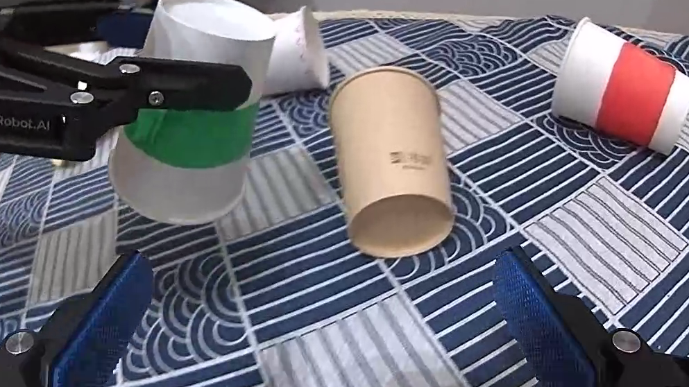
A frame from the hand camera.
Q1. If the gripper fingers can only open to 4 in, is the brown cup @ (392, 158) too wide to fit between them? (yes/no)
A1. No.

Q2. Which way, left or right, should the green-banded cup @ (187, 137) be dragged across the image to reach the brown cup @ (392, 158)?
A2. Right.

